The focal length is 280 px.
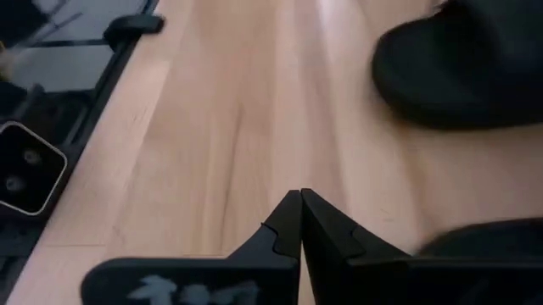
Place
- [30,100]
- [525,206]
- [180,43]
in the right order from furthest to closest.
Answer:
[180,43] > [30,100] > [525,206]

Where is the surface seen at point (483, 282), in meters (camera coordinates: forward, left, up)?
(0.035, -0.027, -0.016)

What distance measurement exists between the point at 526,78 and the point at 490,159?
50 mm

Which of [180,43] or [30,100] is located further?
[180,43]

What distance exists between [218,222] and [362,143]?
106 mm

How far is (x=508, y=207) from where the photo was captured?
15.3cm

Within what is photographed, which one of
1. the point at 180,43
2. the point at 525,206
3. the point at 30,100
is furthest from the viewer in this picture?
the point at 180,43

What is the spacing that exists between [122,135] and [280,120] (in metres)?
0.119

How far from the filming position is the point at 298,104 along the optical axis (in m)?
0.208

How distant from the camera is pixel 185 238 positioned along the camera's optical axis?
158mm

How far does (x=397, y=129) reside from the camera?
188mm

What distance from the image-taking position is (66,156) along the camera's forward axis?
0.600ft

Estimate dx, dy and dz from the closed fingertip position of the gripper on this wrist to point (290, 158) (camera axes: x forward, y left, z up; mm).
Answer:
(72, -1, 15)

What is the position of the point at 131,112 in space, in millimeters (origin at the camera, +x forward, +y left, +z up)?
(217, 112, 33)

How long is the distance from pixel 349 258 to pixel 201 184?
135 mm

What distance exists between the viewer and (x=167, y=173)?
18.3 centimetres

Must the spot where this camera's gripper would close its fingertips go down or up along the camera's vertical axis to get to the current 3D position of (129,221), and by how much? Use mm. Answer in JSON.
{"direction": "down", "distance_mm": 23}

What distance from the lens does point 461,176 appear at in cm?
16.5

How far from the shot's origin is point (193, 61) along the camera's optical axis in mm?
247

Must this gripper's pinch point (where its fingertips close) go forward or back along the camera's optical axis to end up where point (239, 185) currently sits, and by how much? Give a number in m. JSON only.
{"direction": "forward", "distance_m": 0.065}

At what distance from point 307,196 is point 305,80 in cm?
14.6

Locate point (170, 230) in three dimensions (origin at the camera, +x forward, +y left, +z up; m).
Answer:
(0.161, 0.061, -0.045)

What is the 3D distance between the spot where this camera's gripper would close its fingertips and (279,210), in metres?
0.027

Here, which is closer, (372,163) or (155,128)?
(372,163)

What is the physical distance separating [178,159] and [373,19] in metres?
0.220

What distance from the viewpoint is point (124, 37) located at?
0.278m

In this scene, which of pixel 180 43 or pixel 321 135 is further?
pixel 180 43
